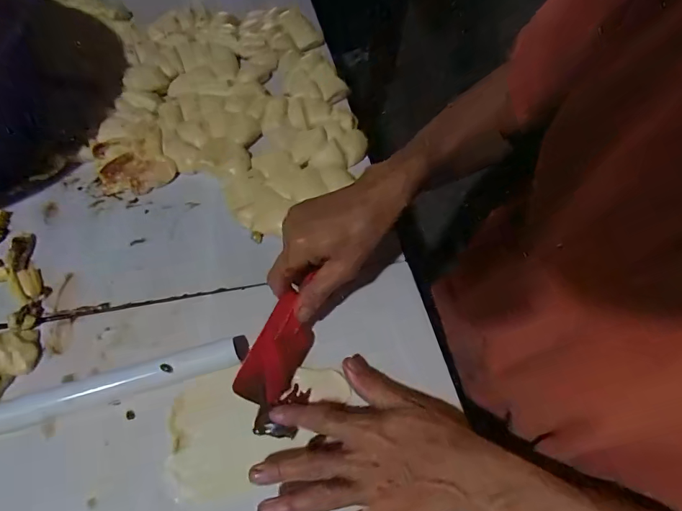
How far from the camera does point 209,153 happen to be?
1.622 feet

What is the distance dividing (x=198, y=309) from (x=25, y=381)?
163 mm

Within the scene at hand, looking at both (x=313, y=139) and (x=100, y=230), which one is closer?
(x=100, y=230)

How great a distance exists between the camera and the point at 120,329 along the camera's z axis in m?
0.387

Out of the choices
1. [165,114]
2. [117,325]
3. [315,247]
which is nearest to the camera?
[315,247]

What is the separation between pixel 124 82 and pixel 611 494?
0.671m

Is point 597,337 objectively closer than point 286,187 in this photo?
Yes

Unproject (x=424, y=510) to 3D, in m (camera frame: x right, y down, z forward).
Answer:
(0.058, 0.180, 0.292)

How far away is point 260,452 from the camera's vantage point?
1.104ft

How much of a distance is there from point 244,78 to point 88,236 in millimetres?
311

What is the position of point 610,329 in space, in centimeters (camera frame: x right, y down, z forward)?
(21.4, 6.0, 34.2)

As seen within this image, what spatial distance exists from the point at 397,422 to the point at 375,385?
35 mm

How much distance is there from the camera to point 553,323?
363mm

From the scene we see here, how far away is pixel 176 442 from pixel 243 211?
245 mm

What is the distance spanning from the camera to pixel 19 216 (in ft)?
1.446

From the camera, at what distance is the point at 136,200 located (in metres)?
0.469

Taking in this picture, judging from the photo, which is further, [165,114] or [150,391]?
[165,114]

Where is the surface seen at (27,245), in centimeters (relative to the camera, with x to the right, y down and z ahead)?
(-34.1, -1.1, 41.8)

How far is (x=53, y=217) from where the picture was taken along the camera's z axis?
450 millimetres

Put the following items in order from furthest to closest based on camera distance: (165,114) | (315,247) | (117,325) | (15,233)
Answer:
(165,114) > (15,233) > (117,325) > (315,247)

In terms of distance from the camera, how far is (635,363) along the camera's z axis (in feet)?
1.064

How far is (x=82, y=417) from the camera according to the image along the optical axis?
0.337m

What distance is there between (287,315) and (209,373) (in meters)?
0.092
